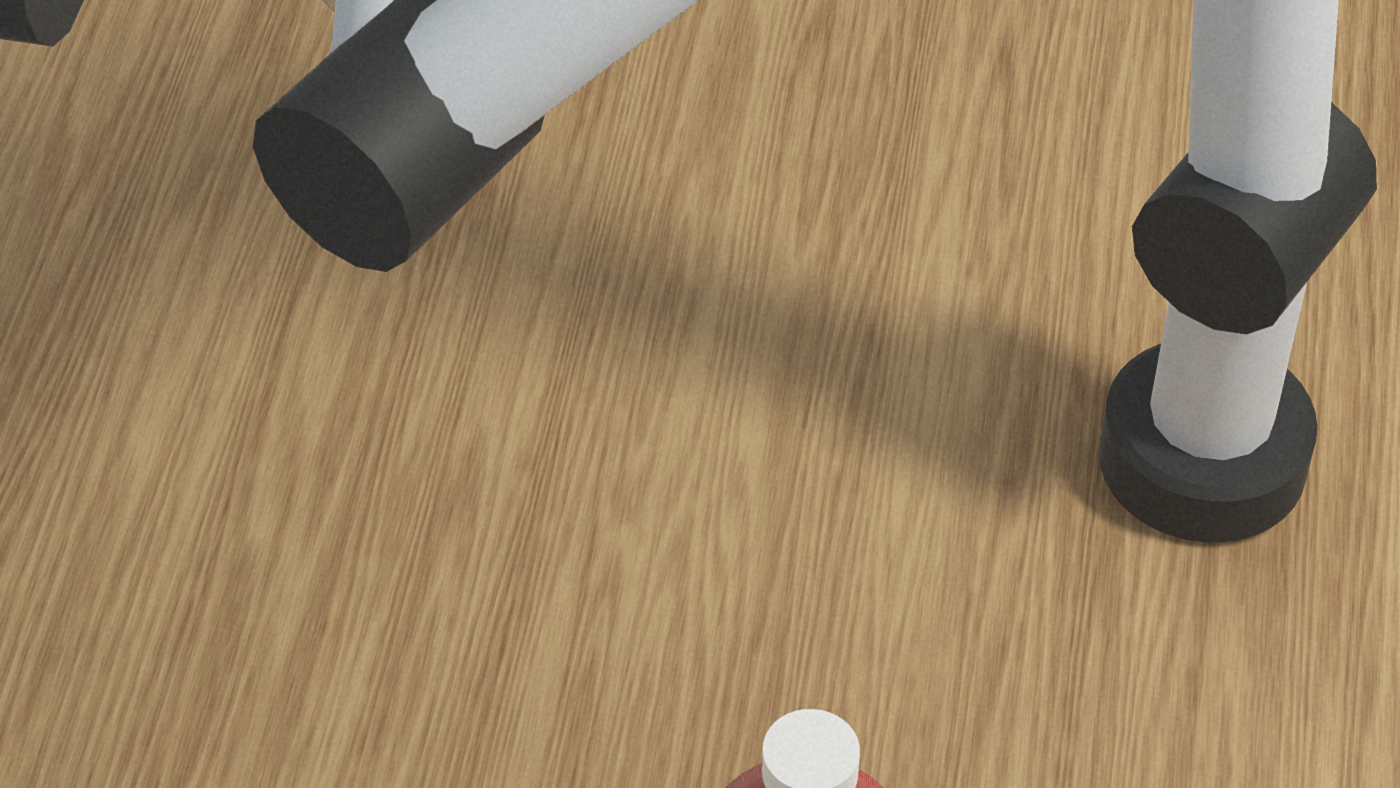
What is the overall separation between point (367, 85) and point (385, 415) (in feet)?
1.116

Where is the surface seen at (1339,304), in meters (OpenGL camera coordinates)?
(0.271, 0.038, -1.325)

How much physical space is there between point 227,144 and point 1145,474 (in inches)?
17.23

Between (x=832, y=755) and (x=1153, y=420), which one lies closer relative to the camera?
(x=832, y=755)

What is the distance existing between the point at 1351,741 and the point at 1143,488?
128 mm

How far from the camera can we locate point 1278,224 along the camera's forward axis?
1.111 meters

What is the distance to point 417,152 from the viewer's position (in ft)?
3.150

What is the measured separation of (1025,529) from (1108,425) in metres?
0.053

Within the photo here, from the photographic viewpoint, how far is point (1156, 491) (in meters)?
1.227

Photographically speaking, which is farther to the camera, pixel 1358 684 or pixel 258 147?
pixel 1358 684

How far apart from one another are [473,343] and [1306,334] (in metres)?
0.350

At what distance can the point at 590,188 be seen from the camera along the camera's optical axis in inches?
53.77

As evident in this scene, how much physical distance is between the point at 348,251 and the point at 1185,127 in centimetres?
51.9

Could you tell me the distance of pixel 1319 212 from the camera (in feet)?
3.691

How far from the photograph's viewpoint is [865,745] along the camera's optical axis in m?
1.184

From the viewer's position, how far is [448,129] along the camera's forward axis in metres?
0.968

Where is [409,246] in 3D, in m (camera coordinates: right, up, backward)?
(-0.090, 0.046, -0.970)

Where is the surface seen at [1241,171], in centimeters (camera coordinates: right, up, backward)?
(19.2, 7.9, -110.6)

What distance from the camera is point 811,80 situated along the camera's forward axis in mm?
1408

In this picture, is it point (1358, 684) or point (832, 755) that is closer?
point (832, 755)

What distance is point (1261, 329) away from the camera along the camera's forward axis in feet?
3.734
